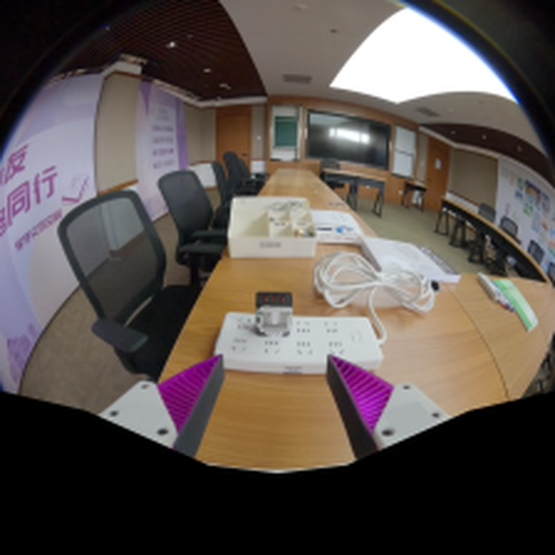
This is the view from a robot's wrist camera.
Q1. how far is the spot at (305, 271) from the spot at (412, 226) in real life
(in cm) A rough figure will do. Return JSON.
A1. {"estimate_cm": 406}

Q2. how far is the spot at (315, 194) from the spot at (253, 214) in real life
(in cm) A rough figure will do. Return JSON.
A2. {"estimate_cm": 81}

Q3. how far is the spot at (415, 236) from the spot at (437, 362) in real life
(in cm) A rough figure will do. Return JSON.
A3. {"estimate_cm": 351}

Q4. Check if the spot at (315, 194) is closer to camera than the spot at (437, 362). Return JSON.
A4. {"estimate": false}

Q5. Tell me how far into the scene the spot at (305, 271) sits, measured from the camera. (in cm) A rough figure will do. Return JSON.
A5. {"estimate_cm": 48}

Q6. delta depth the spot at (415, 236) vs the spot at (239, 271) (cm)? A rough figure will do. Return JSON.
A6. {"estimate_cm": 255}

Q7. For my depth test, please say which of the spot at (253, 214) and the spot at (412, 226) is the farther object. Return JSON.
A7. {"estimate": "spot at (412, 226)"}

